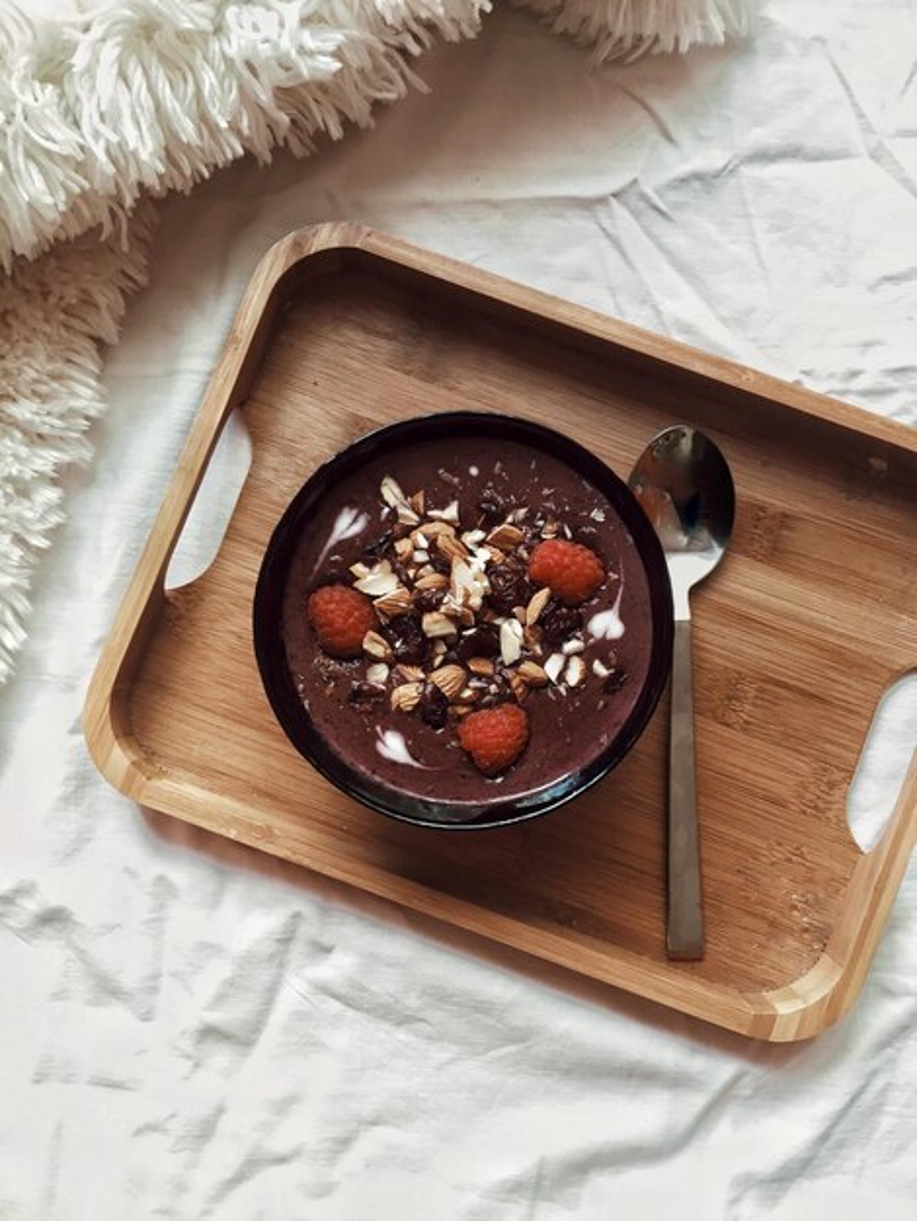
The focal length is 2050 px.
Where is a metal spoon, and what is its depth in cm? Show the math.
Position in the image: (691, 558)
Edges: (683, 426), (683, 956)
Size in pixels = 956 - 426 = 530 px
Physical size ~ 18.9 cm
Depth = focal length * physical size / size in pixels = 2050 * 18.9 / 530 = 73.1 cm
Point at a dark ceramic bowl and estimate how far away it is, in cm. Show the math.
Position in the image: (293, 701)
Edges: (309, 759), (609, 471)
Size in pixels = sqrt((609 - 309)**2 + (759 - 471)**2) = 416 px
Physical size ~ 14.1 cm
Depth = focal length * physical size / size in pixels = 2050 * 14.1 / 416 = 69.5 cm
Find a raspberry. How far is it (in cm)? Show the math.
Position in the image: (566, 570)
Edges: (533, 552), (598, 586)
Size in pixels = sqrt((598 - 533)**2 + (586 - 552)**2) = 73 px
Physical size ~ 2.4 cm
Depth = focal length * physical size / size in pixels = 2050 * 2.4 / 73 = 67.4 cm
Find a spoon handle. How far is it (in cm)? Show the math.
Position in the image: (681, 810)
Edges: (681, 619), (685, 958)
Size in pixels = sqrt((685 - 681)**2 + (958 - 619)**2) = 339 px
Physical size ~ 12.0 cm
Depth = focal length * physical size / size in pixels = 2050 * 12.0 / 339 = 72.6 cm
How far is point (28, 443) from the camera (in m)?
0.748
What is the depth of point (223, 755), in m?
0.740
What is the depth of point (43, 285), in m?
0.749
